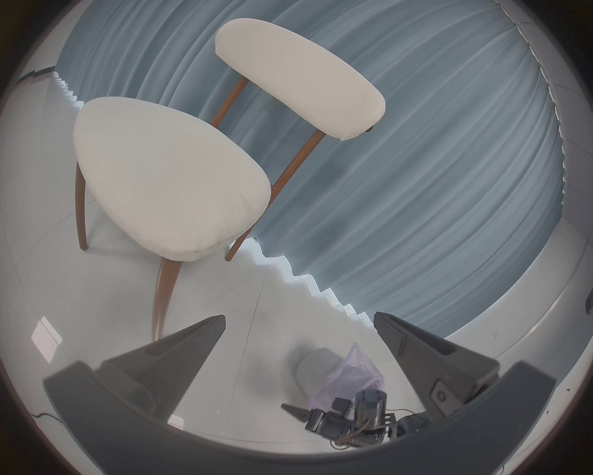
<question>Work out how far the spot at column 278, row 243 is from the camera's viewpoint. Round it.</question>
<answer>76 centimetres</answer>
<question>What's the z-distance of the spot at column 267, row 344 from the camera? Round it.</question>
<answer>54 centimetres</answer>
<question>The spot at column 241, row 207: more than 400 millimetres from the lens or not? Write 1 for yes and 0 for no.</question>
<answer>0</answer>
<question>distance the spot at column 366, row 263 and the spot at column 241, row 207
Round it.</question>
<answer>75 centimetres</answer>
